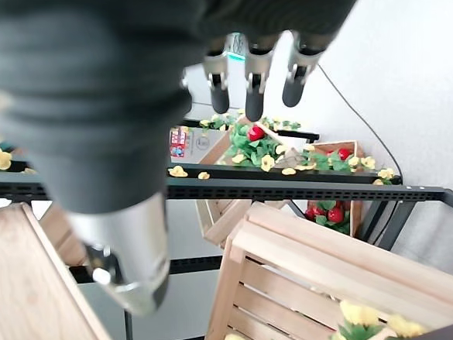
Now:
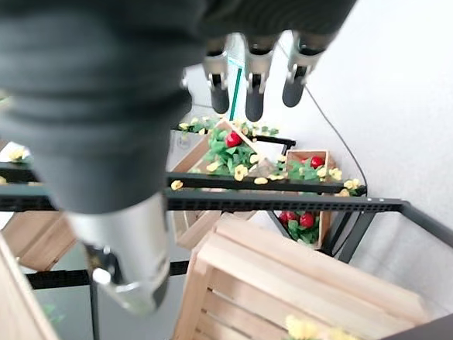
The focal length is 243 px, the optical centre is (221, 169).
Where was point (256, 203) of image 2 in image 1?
[288, 191]
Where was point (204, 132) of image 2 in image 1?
[225, 128]
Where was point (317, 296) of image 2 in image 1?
[366, 284]
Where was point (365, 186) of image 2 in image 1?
[399, 176]
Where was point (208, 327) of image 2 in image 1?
[240, 324]
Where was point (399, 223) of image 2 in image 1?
[442, 213]
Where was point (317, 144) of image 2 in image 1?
[343, 136]
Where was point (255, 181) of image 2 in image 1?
[283, 172]
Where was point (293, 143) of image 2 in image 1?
[317, 137]
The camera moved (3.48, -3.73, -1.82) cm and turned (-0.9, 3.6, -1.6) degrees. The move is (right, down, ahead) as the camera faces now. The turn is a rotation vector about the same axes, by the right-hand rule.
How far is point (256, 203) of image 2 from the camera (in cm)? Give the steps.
In image 1: (288, 191)
Lens distortion: small
Without the rotation = (288, 191) rotated by (0.9, -3.6, 1.6) degrees = (271, 188)
Parallax in x = 271 - 256 = 15 px
Pixels from centre = 271 - 221 = 50 px
Depth = (focal length * move right - pixels from centre * move ahead) / parallax = (243 * 3.48 - 50 * (-1.82)) / 15 = (845.64 - (-91)) / 15 = 936.64 / 15 = 62.4 cm
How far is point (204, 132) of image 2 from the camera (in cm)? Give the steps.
In image 1: (225, 128)
Lens distortion: small
Without the rotation = (225, 128) rotated by (0.9, -3.6, 1.6) degrees = (211, 124)
Parallax in y = 124 - 132 = -8 px, too small to triangulate
Depth ≈ 116.1 cm
